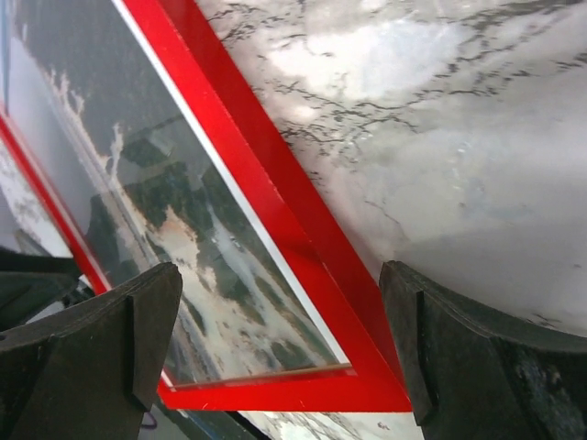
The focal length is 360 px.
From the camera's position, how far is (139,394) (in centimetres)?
10.6

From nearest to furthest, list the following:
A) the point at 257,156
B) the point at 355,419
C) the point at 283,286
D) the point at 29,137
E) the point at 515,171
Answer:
the point at 515,171, the point at 257,156, the point at 283,286, the point at 355,419, the point at 29,137

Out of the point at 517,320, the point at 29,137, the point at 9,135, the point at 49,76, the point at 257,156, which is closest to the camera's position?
the point at 517,320

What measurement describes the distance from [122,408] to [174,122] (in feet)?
0.48

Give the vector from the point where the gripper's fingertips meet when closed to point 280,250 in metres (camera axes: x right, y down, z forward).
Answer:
(-0.001, -0.006, 0.018)

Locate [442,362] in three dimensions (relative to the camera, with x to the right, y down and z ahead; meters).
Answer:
(0.036, 0.035, 0.089)

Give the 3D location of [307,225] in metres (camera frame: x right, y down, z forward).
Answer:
(0.005, 0.001, 0.153)

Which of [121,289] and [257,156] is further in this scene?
[257,156]

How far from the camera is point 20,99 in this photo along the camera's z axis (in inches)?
13.95

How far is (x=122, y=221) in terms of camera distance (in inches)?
11.87

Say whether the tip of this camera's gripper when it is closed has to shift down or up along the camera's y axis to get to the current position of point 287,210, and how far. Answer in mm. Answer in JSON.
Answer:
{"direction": "up", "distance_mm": 25}

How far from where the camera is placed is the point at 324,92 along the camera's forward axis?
14.0 cm

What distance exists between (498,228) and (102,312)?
0.398ft

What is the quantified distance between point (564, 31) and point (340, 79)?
67 millimetres

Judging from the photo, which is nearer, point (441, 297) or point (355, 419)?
point (441, 297)

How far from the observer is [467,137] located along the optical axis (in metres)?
0.11

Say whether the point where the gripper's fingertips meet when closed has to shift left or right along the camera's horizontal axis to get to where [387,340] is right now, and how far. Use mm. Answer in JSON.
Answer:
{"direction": "right", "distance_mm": 45}

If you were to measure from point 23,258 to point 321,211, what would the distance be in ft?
1.32

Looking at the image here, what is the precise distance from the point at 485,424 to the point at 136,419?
0.304 feet

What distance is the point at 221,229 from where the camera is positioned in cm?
20.8

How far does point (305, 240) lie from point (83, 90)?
21.6 cm

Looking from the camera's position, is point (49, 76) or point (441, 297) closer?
point (441, 297)

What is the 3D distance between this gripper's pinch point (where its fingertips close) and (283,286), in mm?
43

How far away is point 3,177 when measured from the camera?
549 millimetres

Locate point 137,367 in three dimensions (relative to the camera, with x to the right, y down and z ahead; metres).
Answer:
(-0.047, 0.043, 0.105)

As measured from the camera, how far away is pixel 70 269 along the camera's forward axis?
0.42 meters

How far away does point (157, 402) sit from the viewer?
47.8 centimetres
